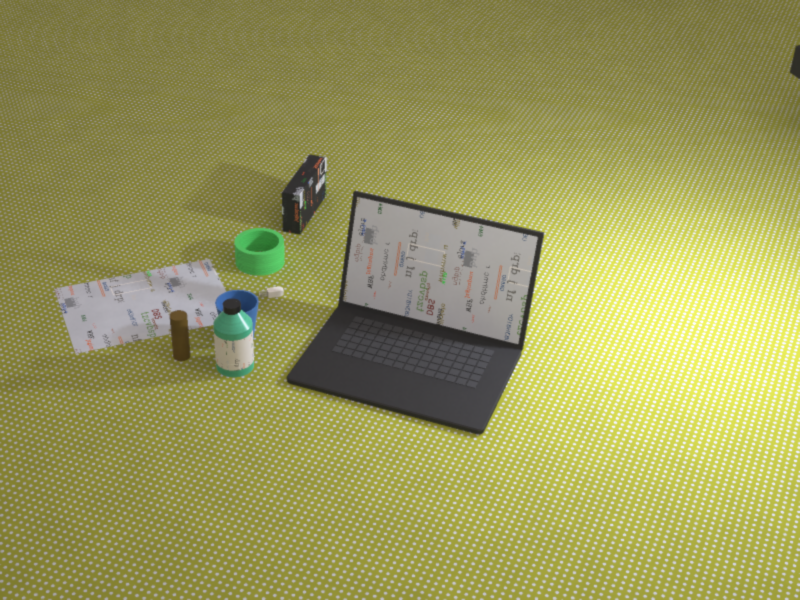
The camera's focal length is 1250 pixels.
Input: What's the distance to the laptop @ (425, 313) from the camera position (m)?
Output: Approx. 2.24 m
Input: Distance of pixel (199, 319) relative to pixel (335, 147) (m)?
Output: Approx. 0.70 m
Input: How far back from the lens is the bottle @ (233, 340) (m)?
Output: Approx. 2.09 m
